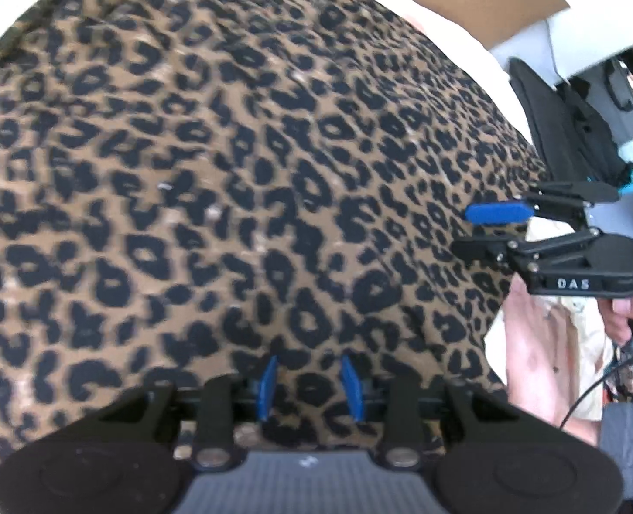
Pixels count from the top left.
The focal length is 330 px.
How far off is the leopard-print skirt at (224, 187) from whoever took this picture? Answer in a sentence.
The camera sees the leopard-print skirt at (224, 187) at a depth of 0.171 m.
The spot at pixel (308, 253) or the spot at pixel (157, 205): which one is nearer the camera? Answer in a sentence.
Between the spot at pixel (308, 253) and the spot at pixel (157, 205), the one closer to the camera is the spot at pixel (157, 205).
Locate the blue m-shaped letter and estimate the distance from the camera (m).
I don't see a blue m-shaped letter.
